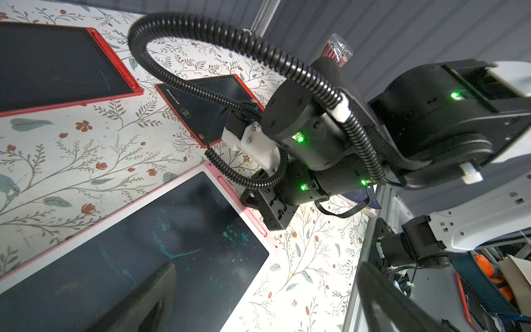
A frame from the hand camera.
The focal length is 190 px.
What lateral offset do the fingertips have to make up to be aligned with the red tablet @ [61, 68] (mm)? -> 289 millimetres to the left
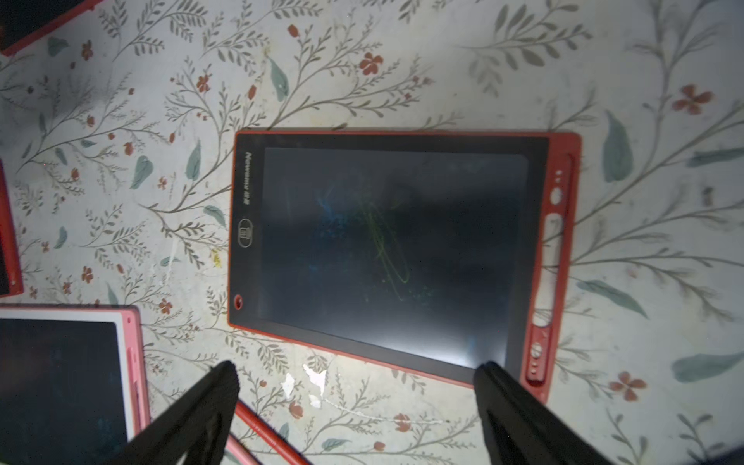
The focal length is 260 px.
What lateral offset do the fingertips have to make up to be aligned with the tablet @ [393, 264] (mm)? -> 20 millimetres to the right
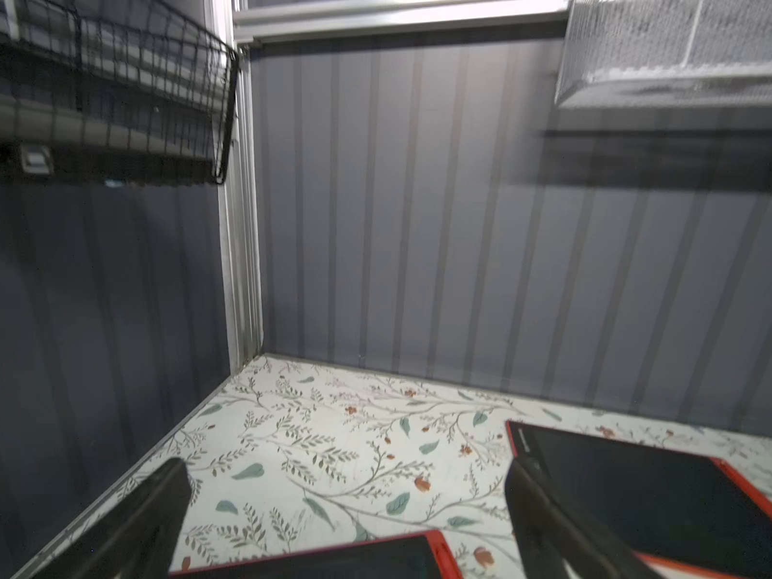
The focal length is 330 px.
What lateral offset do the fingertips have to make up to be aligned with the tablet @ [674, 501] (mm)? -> 316 millimetres to the right
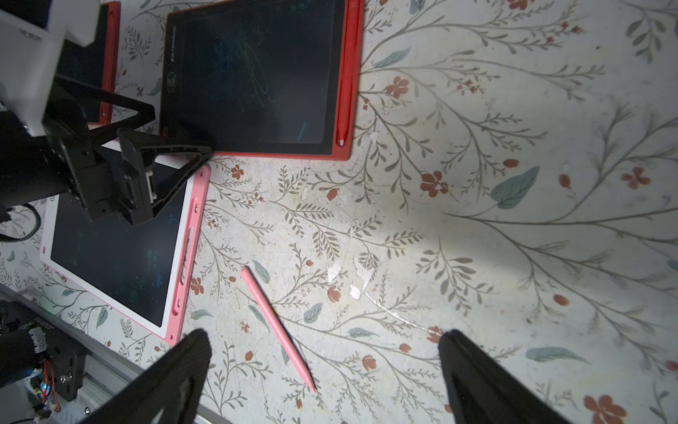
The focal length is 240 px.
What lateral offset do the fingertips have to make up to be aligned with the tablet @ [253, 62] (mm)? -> 75 millimetres to the left
